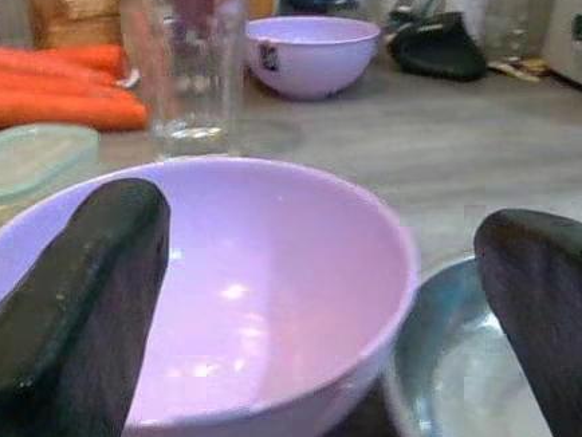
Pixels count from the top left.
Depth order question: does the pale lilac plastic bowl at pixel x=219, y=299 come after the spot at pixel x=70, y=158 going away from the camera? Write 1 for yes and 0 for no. 0
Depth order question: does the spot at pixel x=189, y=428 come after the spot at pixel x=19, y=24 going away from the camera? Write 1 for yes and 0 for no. 0
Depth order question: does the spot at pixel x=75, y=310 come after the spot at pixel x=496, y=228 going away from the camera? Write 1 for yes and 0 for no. 0
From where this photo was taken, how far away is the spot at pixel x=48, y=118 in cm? 43.4
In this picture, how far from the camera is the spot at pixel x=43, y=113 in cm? 43.3
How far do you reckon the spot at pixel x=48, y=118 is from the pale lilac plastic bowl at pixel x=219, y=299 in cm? 28.6
